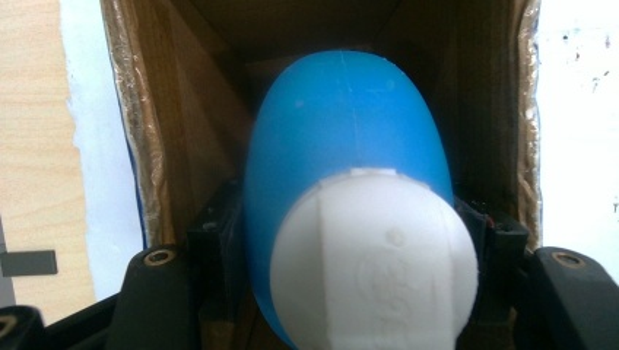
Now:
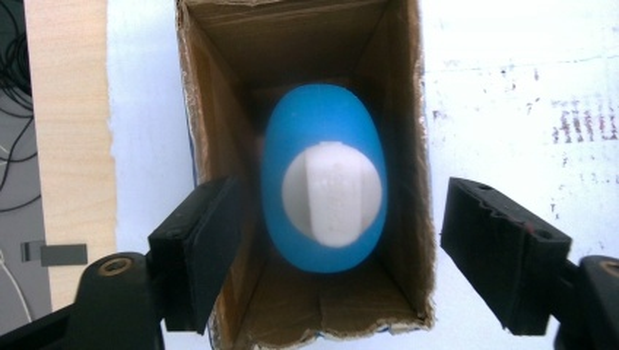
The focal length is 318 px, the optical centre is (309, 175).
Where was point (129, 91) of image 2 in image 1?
[93, 64]
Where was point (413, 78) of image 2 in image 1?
[520, 36]
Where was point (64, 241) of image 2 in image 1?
[28, 247]
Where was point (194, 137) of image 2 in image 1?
[137, 148]
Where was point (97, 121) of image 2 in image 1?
[57, 103]
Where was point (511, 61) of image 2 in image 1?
[578, 23]
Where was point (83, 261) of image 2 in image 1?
[52, 271]
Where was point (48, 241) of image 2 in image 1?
[10, 247]
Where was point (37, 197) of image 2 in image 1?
hidden
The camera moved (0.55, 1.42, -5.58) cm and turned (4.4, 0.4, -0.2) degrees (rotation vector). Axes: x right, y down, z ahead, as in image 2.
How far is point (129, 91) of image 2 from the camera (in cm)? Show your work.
In image 1: (93, 64)
Lens distortion: small
With the camera's turn undone = (93, 64) rotated by (-4.4, -0.4, 0.2) degrees = (95, 90)
Shift in x = 95 - 129 = -34 px
Pixels from centre = 95 - 309 = -214 px
Depth = (focal length · move right - pixels from centre · move ahead) / shift = (318 · 0.55 - (-214) · (-5.58)) / (-34) = (174.9 - 1194.12) / (-34) = -1019.22 / (-34) = 30.0 cm
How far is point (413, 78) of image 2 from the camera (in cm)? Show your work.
In image 1: (520, 36)
Lens distortion: small
With the camera's turn undone = (520, 36) rotated by (-4.4, -0.4, 0.2) degrees = (511, 65)
Shift in x = 511 - 413 = 98 px
Pixels from centre = 511 - 309 = 202 px
Depth = (focal length · move right - pixels from centre · move ahead) / shift = (318 · 0.55 - 202 · (-5.58)) / 98 = (174.9 - (-1127.16)) / 98 = 1302.06 / 98 = 13.3 cm
